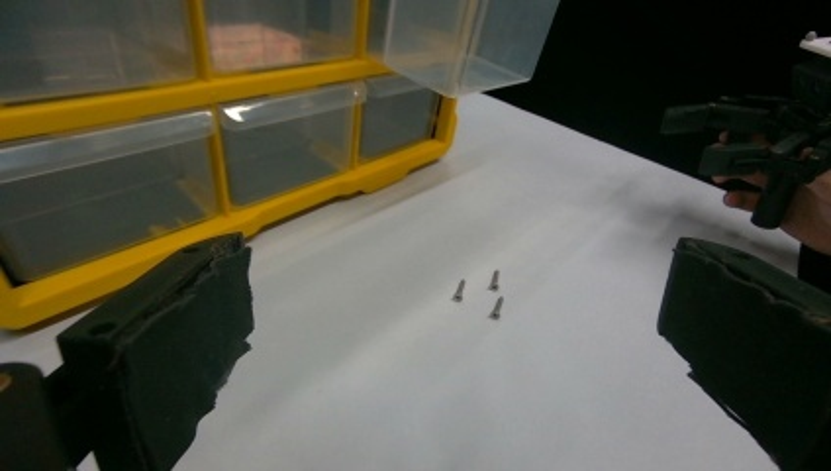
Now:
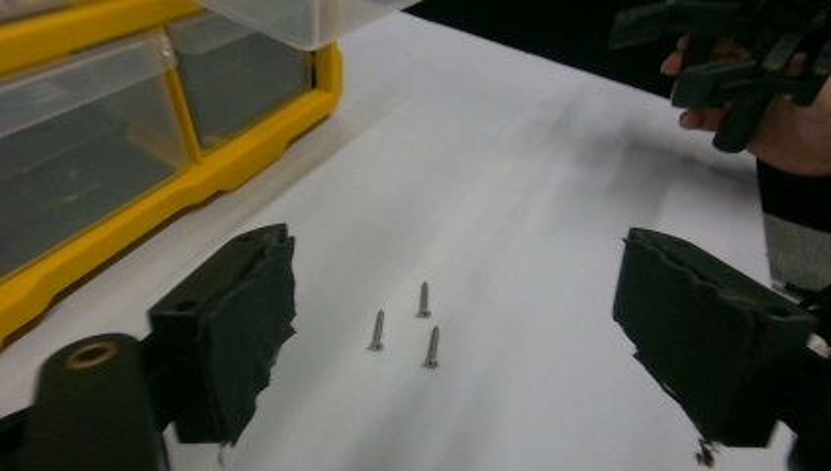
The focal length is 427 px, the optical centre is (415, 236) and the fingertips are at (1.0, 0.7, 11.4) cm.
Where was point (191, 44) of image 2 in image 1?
[374, 91]
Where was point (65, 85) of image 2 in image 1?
[314, 101]
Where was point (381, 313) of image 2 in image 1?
[463, 281]
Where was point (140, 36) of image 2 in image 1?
[351, 82]
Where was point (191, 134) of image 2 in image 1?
[356, 149]
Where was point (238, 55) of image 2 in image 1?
[385, 112]
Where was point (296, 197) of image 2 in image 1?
[410, 205]
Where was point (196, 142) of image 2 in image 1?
[357, 155]
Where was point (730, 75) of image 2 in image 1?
[745, 154]
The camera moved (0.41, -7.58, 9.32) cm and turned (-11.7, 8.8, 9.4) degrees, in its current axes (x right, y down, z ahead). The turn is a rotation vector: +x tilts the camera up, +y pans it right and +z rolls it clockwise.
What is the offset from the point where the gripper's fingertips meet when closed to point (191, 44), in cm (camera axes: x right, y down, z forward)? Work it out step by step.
Same point in image 1: (374, 91)
Lens distortion: small
Corrected for the turn = (374, 91) rotated by (11.7, -8.8, -9.4) degrees = (264, -6)
Shift in x = 264 − 191 = 73 px
Pixels from centre = 264 − 415 = -151 px
Depth = (focal length × move right − pixels from centre × move ahead) ÷ shift = (427 × 0.41 − (-151) × 9.32) ÷ 73 = (175.07 − (-1407.32)) ÷ 73 = 1582.39 ÷ 73 = 21.7 cm
Right of the camera ≈ -11.6 cm
Down from the camera ≈ -9.8 cm
Offset = (right, down, depth) − fingertips = (-11.6, -9.8, 21.7) − (1.0, 0.7, 11.4) = (-12.6, -10.5, 10.3) cm
Would closing now pinch that exact spot? no
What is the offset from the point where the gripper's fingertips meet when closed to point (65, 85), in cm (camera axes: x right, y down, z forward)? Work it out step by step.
Same point in image 1: (314, 101)
Lens distortion: small
Corrected for the turn = (314, 101) rotated by (11.7, -8.8, -9.4) degrees = (196, 14)
Shift in x = 196 − 65 = 131 px
Pixels from centre = 196 − 415 = -219 px
Depth = (focal length × move right − pixels from centre × move ahead) ÷ shift = (427 × 0.41 − (-219) × 9.32) ÷ 131 = (175.07 − (-2041.08)) ÷ 131 = 2216.15 ÷ 131 = 16.9 cm
Right of the camera = (x − centre x) × depth ÷ focal length = (65 − 415) × 16.9 ÷ 427 = -13.9 cm
Down from the camera = (y − centre y) × depth ÷ focal length = (85 − 236) × 16.9 ÷ 427 = -6.0 cm
Offset = (right, down, depth) − fingertips = (-13.9, -6.0, 16.9) − (1.0, 0.7, 11.4) = (-14.9, -6.7, 5.5) cm
Would closing now pinch that exact spot? no
